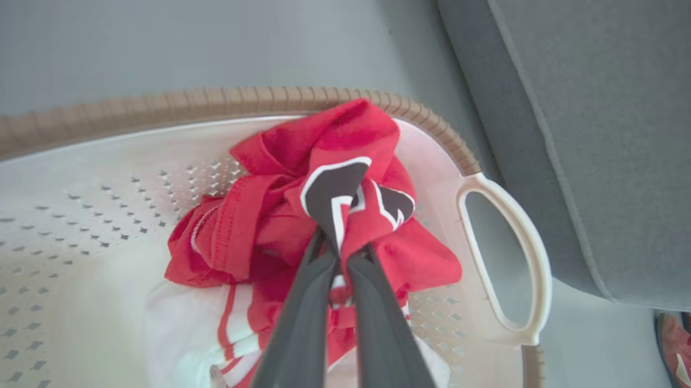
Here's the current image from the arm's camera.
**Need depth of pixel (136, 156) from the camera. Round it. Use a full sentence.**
Measured from the camera, pixel (136, 156) is 10 centimeters away.

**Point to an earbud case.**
I don't see the earbud case anywhere in the frame.

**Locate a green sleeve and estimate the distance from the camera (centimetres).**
I don't see the green sleeve anywhere in the frame.

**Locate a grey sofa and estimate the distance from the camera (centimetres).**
(594, 134), 26 centimeters

